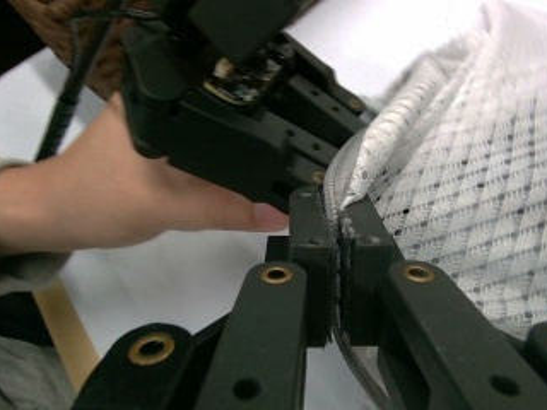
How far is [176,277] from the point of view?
0.269m

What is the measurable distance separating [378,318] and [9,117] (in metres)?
0.534

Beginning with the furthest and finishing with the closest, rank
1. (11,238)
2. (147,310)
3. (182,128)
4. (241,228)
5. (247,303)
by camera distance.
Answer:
(147,310)
(11,238)
(241,228)
(182,128)
(247,303)

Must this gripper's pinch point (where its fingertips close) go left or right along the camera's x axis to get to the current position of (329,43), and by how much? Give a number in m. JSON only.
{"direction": "right", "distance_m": 0.037}

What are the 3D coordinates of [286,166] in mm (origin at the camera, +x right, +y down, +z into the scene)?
(4, -12, 121)

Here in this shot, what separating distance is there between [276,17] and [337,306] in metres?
0.077

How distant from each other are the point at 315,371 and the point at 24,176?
17.8 centimetres

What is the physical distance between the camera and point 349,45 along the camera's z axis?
0.347m

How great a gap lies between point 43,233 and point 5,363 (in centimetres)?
18.6

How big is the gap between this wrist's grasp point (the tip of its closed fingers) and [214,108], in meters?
0.051

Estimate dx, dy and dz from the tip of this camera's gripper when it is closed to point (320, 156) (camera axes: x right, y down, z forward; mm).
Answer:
(-2, -23, 14)

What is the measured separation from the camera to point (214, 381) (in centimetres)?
5.0

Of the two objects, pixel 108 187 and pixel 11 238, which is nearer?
pixel 108 187

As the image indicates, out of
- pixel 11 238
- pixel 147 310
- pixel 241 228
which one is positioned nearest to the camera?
pixel 241 228

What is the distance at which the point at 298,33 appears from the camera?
1.254 ft

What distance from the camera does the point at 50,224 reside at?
0.595 feet

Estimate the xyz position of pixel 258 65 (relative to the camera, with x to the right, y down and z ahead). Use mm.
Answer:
(-5, -49, 130)

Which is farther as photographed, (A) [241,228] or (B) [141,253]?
(B) [141,253]

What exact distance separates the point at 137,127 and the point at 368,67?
255mm

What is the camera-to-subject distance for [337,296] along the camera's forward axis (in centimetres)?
8.6

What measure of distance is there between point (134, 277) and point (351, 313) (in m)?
0.237

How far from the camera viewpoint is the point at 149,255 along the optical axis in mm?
288

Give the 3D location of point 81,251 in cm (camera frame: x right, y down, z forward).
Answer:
(-15.5, 3.8, 31.4)

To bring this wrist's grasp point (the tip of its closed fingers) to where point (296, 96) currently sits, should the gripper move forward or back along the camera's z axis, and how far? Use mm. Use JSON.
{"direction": "forward", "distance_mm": 31}

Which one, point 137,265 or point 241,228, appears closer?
point 241,228

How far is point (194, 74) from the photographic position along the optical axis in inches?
4.69

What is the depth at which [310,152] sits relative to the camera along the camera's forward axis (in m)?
0.125
